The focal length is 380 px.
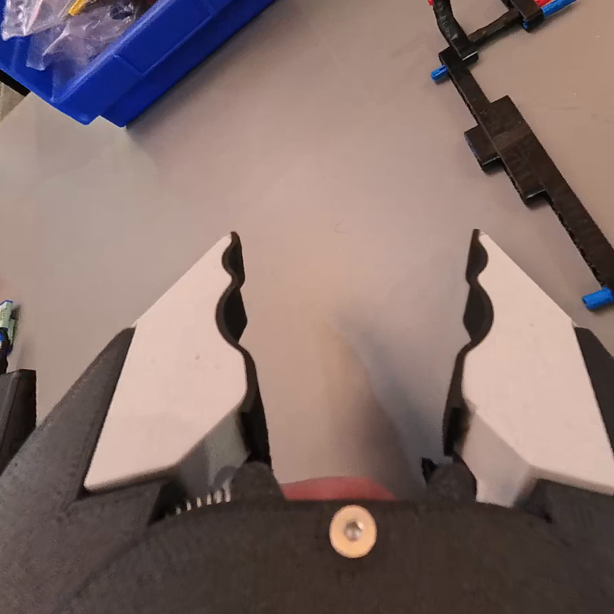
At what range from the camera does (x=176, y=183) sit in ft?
0.907

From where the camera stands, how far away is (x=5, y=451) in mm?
277

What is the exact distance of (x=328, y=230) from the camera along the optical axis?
0.628 feet

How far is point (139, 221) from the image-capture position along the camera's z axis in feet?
0.937

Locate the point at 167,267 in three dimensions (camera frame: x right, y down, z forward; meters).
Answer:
(-0.087, -0.028, 0.253)

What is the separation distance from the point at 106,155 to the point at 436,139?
0.987ft

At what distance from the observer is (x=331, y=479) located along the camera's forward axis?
0.156 metres

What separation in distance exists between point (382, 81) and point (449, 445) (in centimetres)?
20.2

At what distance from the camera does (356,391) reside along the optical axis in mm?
160

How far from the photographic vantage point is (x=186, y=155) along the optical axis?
0.282m

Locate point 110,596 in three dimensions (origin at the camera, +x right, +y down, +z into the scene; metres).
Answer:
(-0.022, 0.033, 0.051)

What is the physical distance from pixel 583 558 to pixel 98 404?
0.081 m

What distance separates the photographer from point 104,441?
0.072 m

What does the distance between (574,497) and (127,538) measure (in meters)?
0.065

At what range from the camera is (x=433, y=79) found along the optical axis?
0.578ft

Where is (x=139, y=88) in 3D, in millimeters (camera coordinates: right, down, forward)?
(-134, -181, 310)

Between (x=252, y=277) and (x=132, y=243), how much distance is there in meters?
0.122

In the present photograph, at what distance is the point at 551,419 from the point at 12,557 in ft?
0.275
